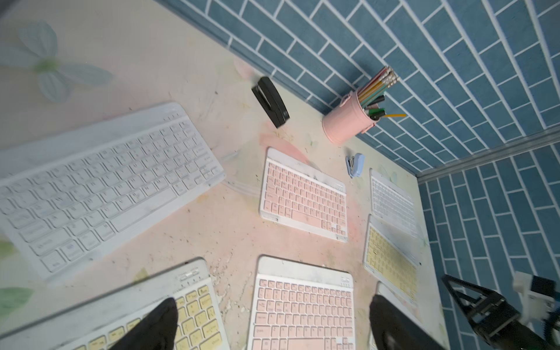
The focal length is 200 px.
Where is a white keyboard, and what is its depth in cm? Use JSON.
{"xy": [100, 180], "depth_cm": 25.1}
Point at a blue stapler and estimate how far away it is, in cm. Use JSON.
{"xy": [354, 162], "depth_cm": 54.2}
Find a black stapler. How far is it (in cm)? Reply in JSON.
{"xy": [267, 95], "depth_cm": 42.1}
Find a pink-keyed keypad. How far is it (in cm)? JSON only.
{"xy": [298, 198], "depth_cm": 41.9}
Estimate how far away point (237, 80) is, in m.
0.43
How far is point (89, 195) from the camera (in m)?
0.24
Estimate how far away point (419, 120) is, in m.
0.60
